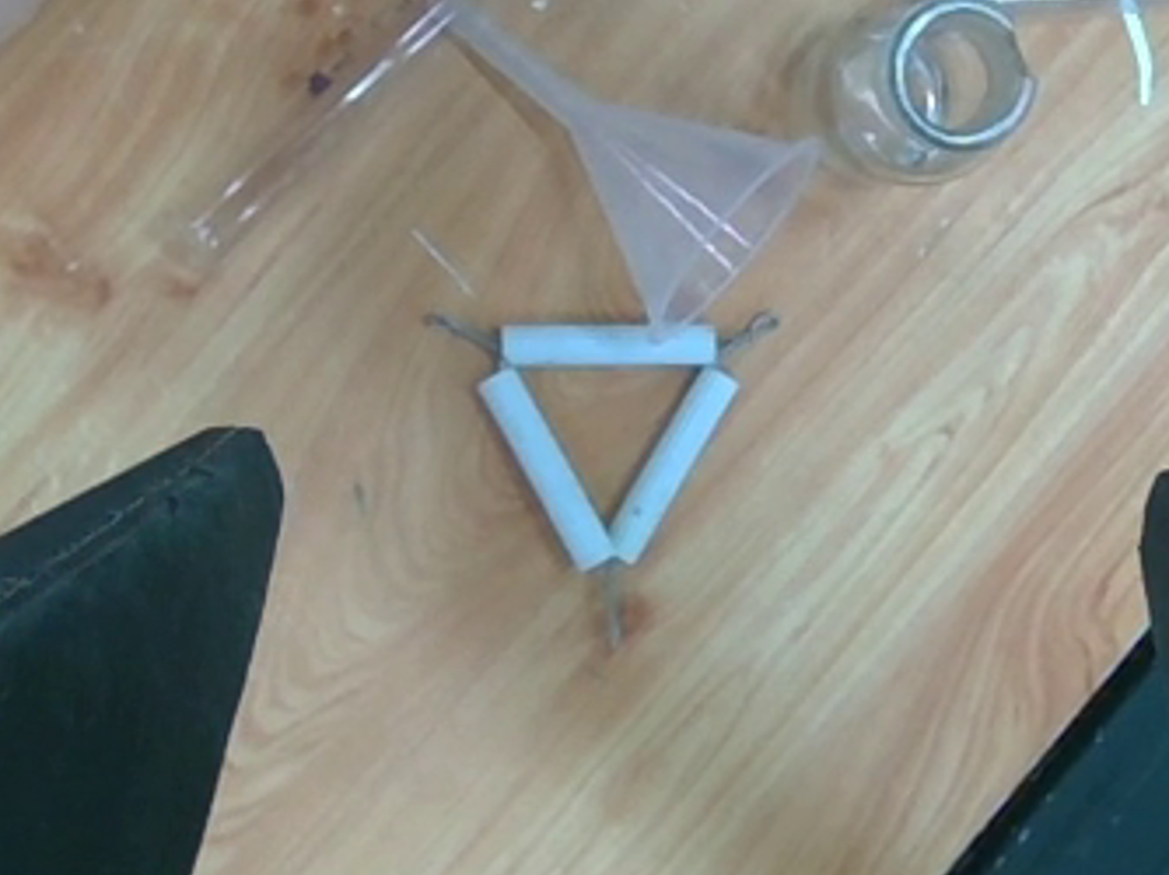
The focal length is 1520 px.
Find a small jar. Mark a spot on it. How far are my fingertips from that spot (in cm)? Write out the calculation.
Where the fingertips would meet: at (701, 477), depth ≈ 14.9 cm
Small jar: at (915, 71), depth ≈ 32.5 cm
Forward = object depth − fingertip depth = 32.5 − 14.9 = 17.6 cm
Right of the fingertips ≈ 4.5 cm
Down from the fingertips ≈ -6.5 cm
Straight-line distance = √(forward² + right² + down²) = √(17.6² + 4.5² + (-6.5)²) = 19.3 cm
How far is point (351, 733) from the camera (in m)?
0.391
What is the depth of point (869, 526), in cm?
40.8
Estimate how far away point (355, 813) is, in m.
0.392
